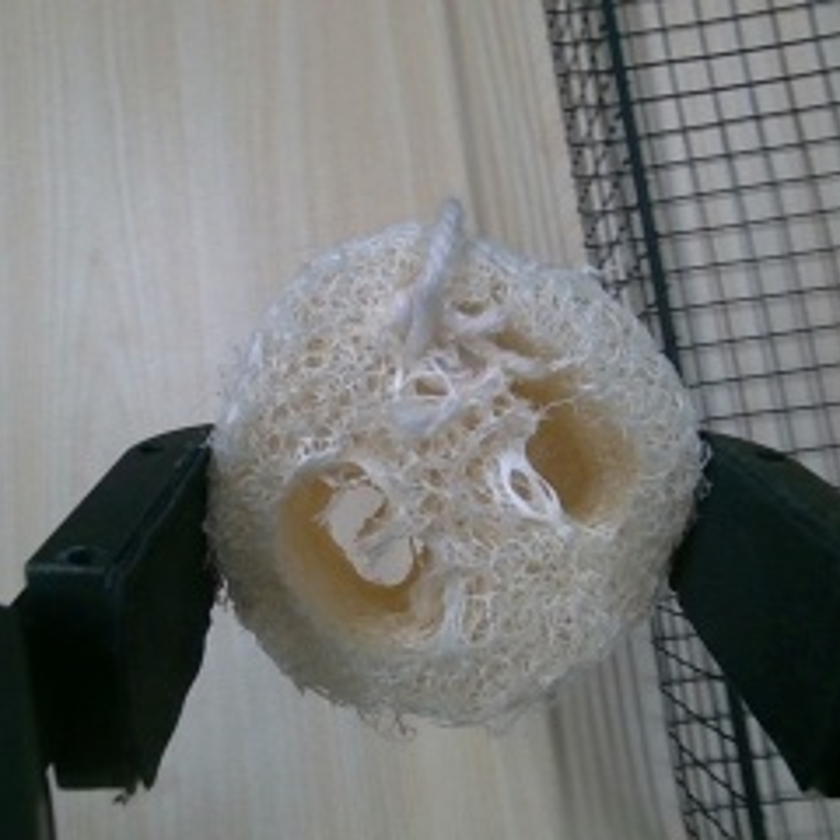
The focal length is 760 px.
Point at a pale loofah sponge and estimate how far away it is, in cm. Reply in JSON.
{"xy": [453, 474], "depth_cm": 7.7}
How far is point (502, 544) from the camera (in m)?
0.078
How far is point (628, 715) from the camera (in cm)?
23.8
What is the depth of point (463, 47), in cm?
27.9
